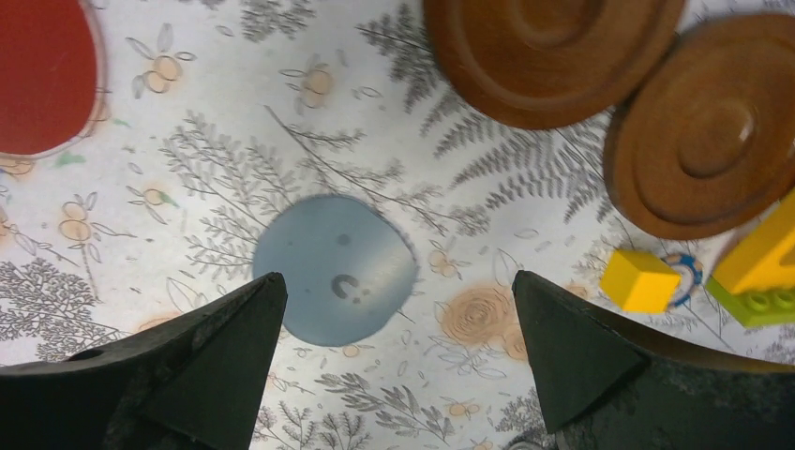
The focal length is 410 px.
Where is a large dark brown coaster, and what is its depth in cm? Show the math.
Position in the image: (545, 60)
Edge pixels: (440, 64), (654, 64)
Apparent span = 654 - 440 = 214 px
True span ≈ 9.3 cm
Distance = focal length · true span / apparent span = 410 · 9.3 / 214 = 17.8 cm
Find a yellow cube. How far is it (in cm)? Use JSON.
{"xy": [638, 283], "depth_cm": 20.8}
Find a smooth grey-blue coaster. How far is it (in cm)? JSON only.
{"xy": [337, 252], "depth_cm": 20.8}
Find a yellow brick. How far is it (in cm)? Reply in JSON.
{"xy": [757, 267], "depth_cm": 21.7}
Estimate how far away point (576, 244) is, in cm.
22.3
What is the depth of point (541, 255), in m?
0.224
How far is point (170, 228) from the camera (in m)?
0.194
